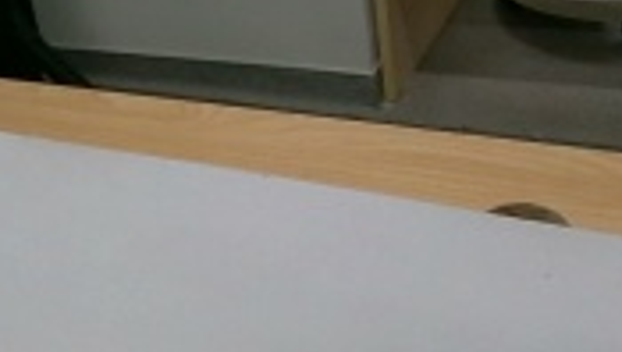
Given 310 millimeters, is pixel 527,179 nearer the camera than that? nope
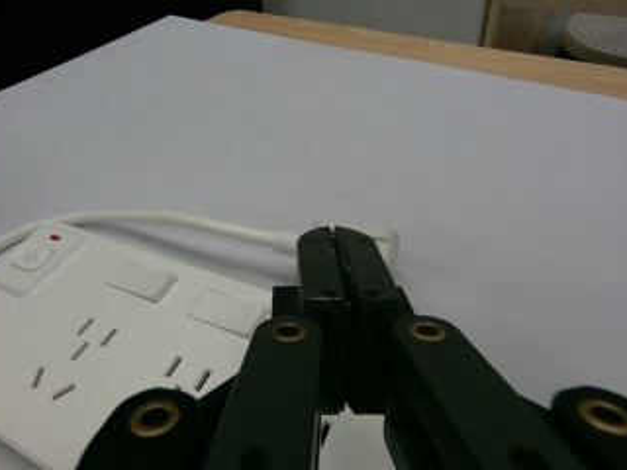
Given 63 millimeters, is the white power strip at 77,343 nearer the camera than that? nope
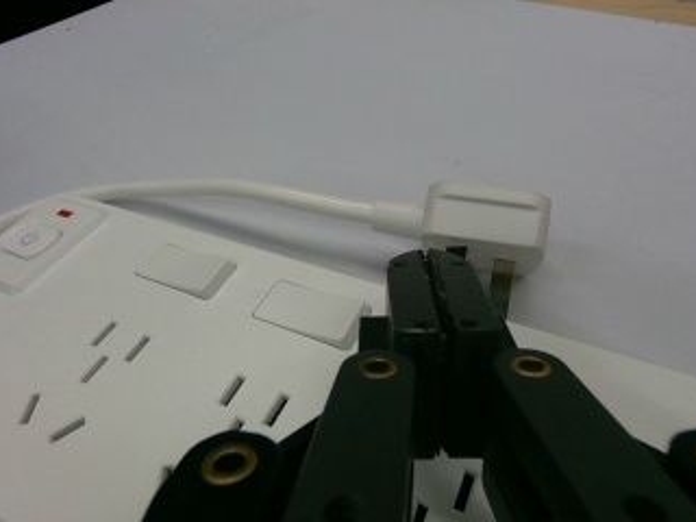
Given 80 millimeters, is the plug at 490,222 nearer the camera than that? nope
